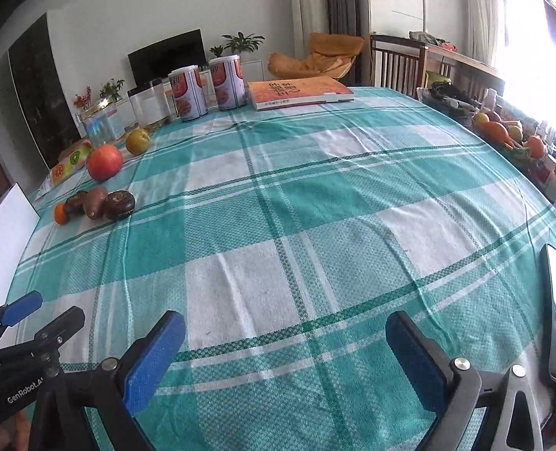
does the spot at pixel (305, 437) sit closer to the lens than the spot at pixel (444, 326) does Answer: yes
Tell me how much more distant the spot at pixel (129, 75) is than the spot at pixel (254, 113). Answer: 155.3 cm
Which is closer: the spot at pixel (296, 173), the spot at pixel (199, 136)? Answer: the spot at pixel (296, 173)
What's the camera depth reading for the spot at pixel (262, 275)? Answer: 16.9 cm
